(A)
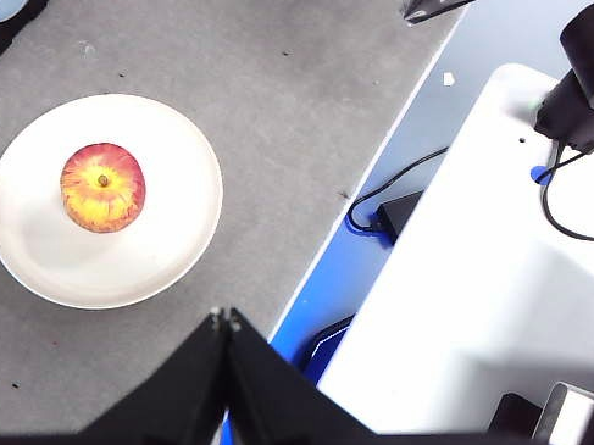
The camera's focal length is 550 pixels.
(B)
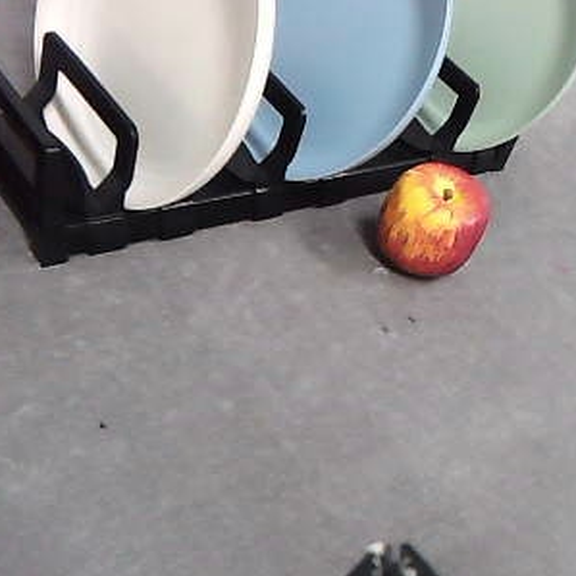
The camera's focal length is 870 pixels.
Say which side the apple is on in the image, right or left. right
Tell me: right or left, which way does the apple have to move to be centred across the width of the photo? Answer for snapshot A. right
